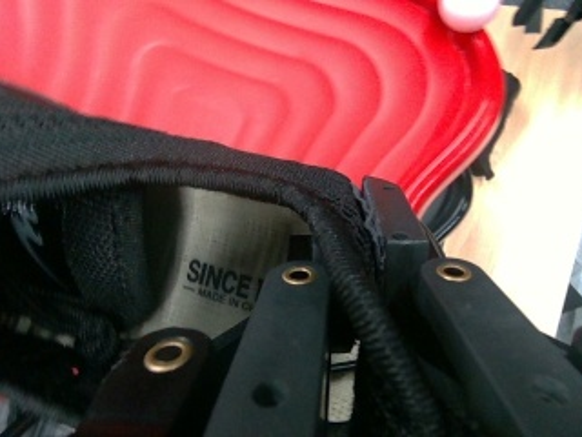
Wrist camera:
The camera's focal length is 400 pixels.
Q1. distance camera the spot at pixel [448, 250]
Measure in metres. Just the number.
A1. 0.496

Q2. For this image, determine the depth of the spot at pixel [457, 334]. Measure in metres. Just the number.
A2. 0.061

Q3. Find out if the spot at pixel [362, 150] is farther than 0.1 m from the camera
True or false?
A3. True

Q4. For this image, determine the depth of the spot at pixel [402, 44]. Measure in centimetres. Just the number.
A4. 23.0

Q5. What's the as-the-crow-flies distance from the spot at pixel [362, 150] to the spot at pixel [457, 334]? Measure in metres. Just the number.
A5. 0.176

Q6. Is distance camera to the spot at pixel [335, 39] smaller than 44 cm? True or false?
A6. True

